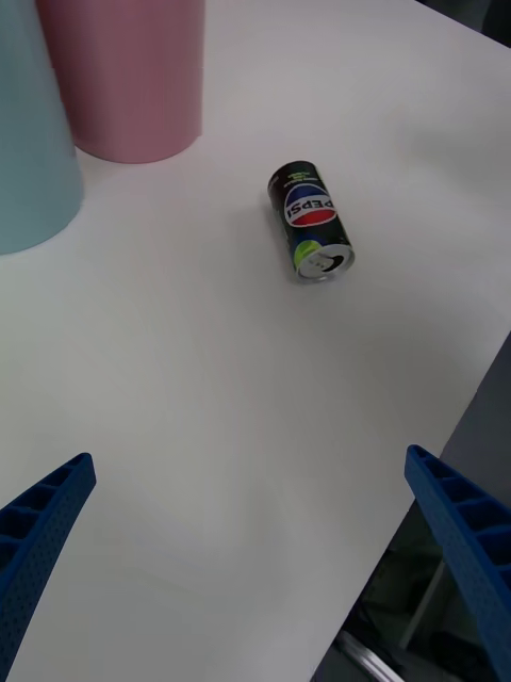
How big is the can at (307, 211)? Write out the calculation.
Real size ≈ 11.0 cm
Edge pixels: (290, 163), (330, 277)
Size in the image = √((330 - 290)² + (277 - 163)²) = 121 px
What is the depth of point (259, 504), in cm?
28.6
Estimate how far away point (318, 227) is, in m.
0.347
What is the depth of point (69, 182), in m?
0.357
